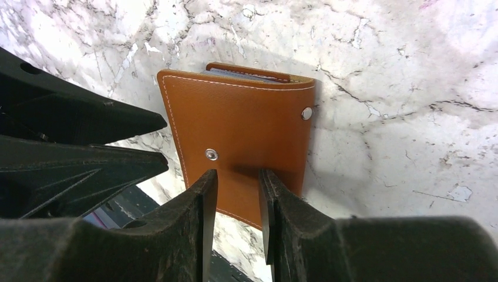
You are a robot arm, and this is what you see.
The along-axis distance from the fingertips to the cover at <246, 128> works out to 1 cm.
